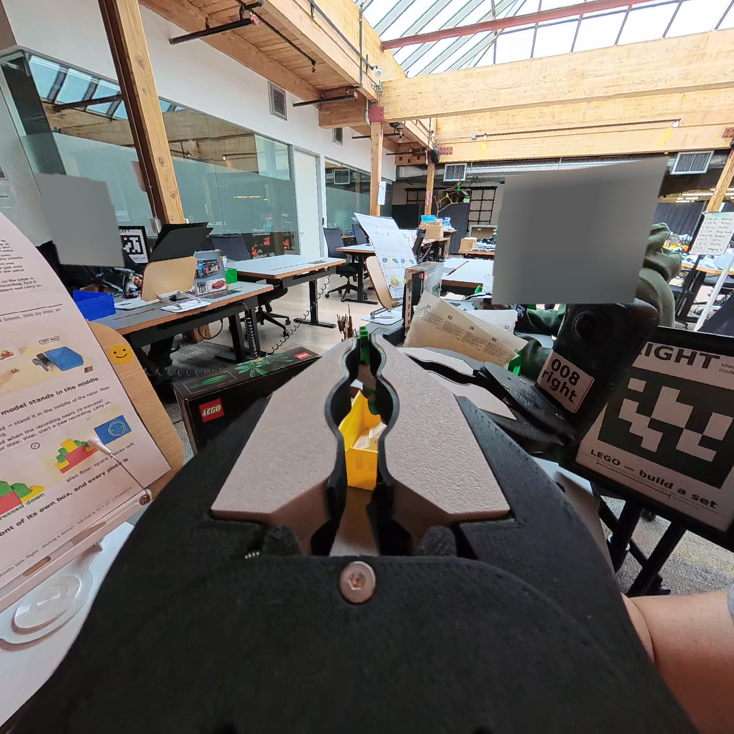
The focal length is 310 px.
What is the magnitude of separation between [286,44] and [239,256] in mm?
3748

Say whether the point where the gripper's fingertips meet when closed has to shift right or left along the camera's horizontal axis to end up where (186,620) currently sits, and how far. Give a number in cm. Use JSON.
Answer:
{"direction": "left", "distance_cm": 2.6}

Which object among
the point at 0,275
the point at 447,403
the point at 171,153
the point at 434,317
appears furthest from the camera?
the point at 171,153

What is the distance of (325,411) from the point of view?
0.09 m

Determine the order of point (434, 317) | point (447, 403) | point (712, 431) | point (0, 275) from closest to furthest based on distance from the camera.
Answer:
point (447, 403), point (0, 275), point (712, 431), point (434, 317)

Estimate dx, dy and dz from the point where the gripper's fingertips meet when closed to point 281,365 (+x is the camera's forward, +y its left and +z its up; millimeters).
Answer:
(282, 121, -12)

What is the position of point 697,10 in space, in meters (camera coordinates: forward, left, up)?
(4.217, -4.521, 4.887)

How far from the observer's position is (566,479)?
60.1 cm

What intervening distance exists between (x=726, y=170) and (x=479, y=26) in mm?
4481

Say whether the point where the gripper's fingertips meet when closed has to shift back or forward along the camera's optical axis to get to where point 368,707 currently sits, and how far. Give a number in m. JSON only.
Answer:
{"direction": "back", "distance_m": 0.114}

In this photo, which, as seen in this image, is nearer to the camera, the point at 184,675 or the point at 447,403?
the point at 184,675

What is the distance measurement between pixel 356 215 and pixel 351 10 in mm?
5416

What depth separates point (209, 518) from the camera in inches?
2.50

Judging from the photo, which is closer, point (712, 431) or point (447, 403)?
point (447, 403)

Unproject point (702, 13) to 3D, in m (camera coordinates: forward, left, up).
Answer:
(4.231, -4.614, 4.850)

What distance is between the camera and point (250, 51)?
449.2cm

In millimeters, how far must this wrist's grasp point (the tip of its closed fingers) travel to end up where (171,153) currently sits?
5203

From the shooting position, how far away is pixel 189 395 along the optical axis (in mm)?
359

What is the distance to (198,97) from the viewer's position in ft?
13.09

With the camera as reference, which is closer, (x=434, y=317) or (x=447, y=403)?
(x=447, y=403)

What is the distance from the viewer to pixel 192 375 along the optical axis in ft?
8.18

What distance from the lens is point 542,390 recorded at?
23.8 centimetres

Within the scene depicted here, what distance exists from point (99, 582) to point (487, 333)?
31.57 inches

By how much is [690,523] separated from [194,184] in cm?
542.1

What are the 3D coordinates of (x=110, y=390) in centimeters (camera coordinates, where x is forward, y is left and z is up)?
(37.1, 31.0, -2.8)

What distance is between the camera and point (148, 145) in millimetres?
2389

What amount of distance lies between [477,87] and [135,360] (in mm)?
6771
